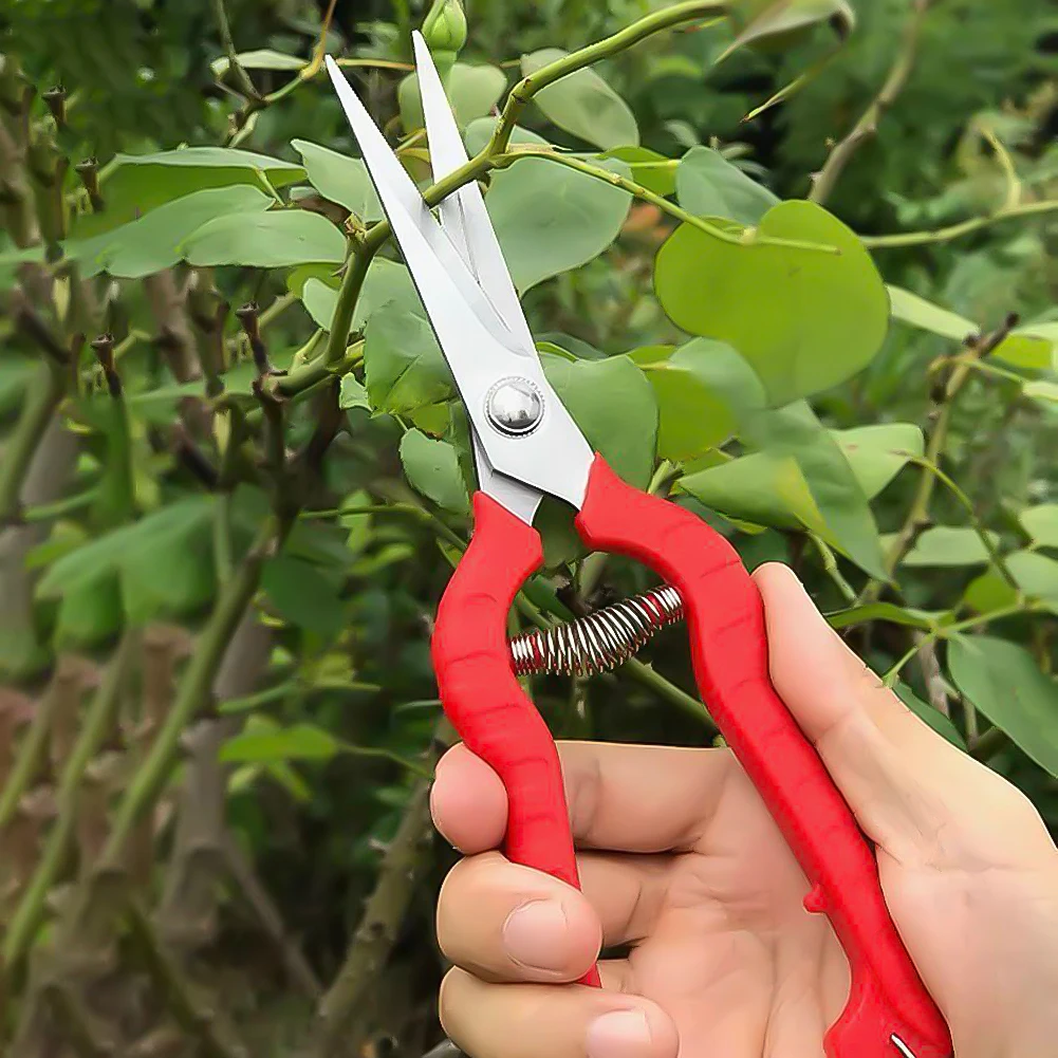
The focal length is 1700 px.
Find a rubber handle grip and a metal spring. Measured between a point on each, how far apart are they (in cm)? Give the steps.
Rubber handle grip: at (502, 695), depth ≈ 26.6 cm
Metal spring: at (597, 637), depth ≈ 27.3 cm
Difference in the image plane ≈ 1.7 cm
Depth difference = 27.3 − 26.6 = 0.7 cm
Straight-line distance = √(difference in the image plane² + depth difference²) = √(1.7² + 0.7²) = 1.8 cm
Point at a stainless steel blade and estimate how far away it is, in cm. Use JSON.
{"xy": [475, 254], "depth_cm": 29.1}
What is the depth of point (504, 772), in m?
0.27
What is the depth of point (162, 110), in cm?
38.6
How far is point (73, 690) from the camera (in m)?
0.39
